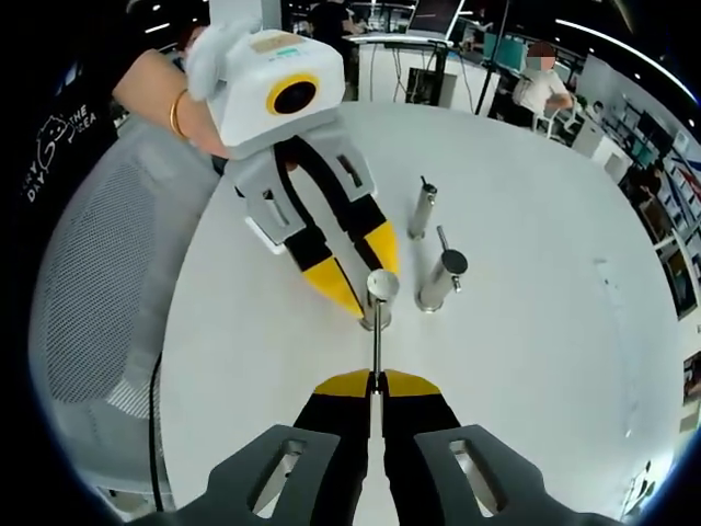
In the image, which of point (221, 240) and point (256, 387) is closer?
point (256, 387)

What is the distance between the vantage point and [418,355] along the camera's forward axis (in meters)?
0.172

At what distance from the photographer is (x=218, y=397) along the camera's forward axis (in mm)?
144

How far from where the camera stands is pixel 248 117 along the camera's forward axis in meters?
0.083

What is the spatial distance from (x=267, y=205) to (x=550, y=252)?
317mm

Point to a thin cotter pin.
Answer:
(377, 340)

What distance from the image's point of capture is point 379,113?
394 millimetres

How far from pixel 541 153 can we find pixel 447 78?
1.684 metres

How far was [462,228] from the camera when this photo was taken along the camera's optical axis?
0.790 ft

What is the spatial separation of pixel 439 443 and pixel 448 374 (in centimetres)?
13.0

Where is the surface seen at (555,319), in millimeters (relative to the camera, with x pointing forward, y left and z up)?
(185, -210, -57)

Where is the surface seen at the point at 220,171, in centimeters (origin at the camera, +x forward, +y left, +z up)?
(28.6, 22.1, 14.8)

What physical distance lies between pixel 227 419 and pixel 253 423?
25 mm

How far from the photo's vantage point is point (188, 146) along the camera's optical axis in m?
0.229

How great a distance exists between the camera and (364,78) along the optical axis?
1.410 metres

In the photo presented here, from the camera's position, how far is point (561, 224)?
26.1 centimetres

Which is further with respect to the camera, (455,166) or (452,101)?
(452,101)

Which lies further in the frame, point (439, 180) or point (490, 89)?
point (490, 89)
